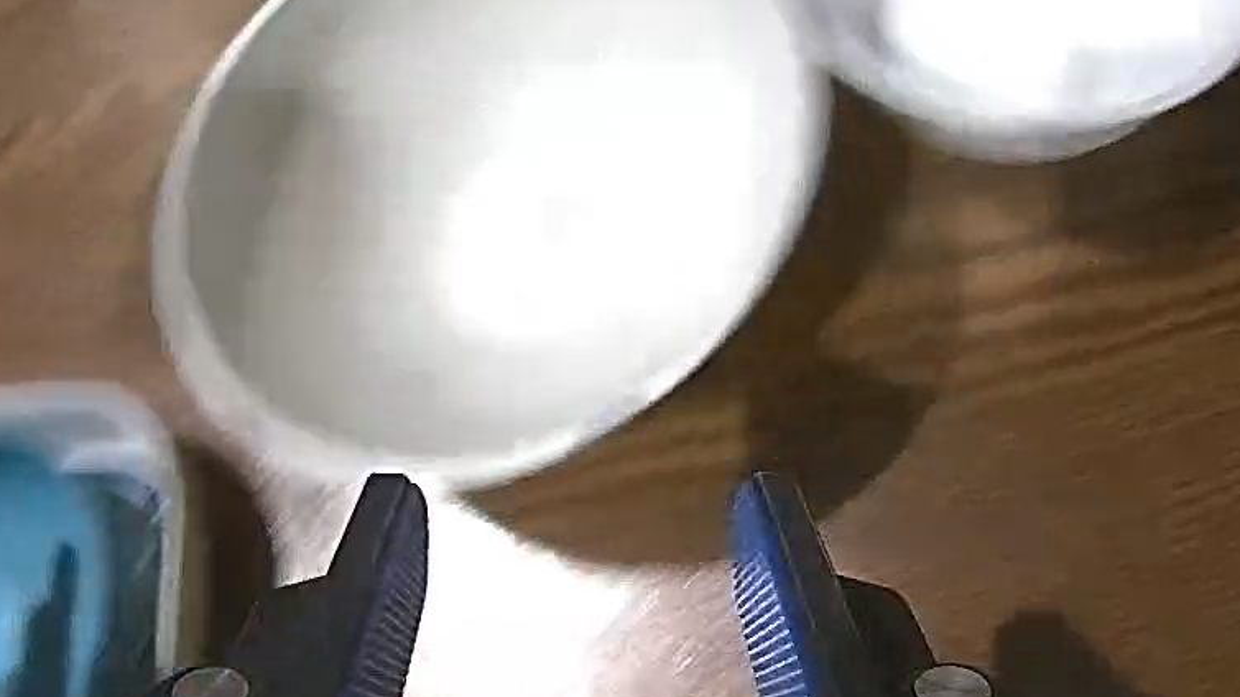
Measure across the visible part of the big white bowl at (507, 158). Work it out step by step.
Actual size ≈ 14.0 cm
Edges: (177, 356), (783, 5)
Size in the image = √((783 - 177)² + (356 - 5)²) = 700 px
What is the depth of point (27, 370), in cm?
28.4
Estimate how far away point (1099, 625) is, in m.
0.17
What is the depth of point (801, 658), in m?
0.09
